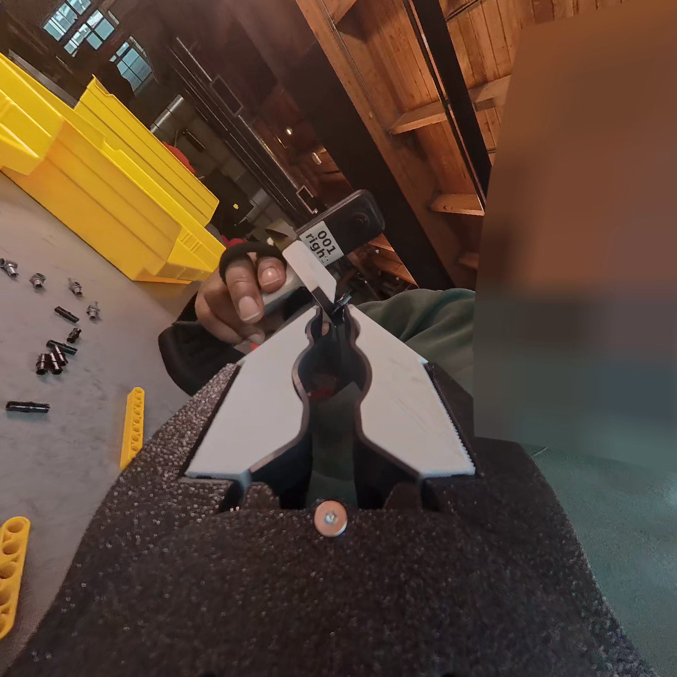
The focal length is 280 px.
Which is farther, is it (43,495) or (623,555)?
(623,555)

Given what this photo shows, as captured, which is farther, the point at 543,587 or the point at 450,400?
the point at 450,400

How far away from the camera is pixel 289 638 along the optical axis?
0.039 meters

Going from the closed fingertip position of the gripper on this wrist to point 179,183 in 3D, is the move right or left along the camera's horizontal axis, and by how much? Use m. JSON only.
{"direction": "left", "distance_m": 0.362}

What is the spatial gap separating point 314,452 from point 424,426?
24.6 cm

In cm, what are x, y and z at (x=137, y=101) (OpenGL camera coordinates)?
(-293.7, 346.8, -415.4)

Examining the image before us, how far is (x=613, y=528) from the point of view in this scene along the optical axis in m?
0.195

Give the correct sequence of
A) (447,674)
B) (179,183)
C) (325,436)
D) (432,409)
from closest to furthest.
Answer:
1. (447,674)
2. (432,409)
3. (325,436)
4. (179,183)

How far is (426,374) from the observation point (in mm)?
92

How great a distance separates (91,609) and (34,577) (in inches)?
4.50

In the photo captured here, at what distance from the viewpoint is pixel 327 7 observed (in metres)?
3.002

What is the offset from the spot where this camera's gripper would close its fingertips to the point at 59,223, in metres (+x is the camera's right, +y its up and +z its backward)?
(-0.343, 0.126, -0.196)

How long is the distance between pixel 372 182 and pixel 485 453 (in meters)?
4.661

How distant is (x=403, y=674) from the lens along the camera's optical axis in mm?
37

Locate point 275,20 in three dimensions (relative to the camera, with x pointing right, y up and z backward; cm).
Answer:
(-69.5, 351.1, -313.4)

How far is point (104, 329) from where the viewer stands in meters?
0.257

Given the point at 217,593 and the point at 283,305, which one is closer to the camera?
the point at 217,593

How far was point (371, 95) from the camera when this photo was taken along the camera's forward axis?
3567 mm

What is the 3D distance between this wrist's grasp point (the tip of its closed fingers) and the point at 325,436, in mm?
197

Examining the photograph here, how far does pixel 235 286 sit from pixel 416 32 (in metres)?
3.367

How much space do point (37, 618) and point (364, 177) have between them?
467.9 cm

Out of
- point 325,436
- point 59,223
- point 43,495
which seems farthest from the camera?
point 59,223

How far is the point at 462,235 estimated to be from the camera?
187.62 inches

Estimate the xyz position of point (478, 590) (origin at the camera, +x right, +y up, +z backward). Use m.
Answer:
(0.022, -0.039, -0.044)

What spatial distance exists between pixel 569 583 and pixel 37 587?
17.1cm

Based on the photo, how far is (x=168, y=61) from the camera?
3.944m

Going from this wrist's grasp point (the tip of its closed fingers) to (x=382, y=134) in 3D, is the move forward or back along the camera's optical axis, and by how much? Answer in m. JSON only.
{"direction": "forward", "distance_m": 3.668}
